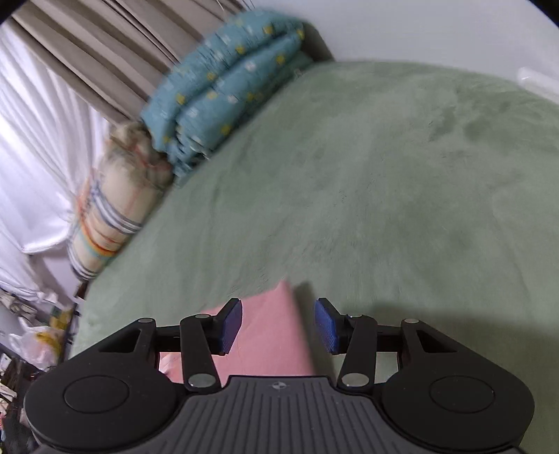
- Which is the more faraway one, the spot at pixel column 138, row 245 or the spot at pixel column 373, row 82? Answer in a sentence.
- The spot at pixel column 138, row 245 lies farther out.
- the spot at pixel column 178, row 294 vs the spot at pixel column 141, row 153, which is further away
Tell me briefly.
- The spot at pixel column 141, row 153.
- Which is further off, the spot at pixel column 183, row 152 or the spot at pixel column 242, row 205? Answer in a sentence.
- The spot at pixel column 183, row 152 is farther.
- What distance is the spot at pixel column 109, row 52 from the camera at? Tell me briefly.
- Depth: 78.0 cm.
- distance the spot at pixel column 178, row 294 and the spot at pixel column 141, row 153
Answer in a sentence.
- That's roughly 74.8 cm.
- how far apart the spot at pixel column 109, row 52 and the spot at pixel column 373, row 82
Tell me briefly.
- Around 124.9 cm, point to point.
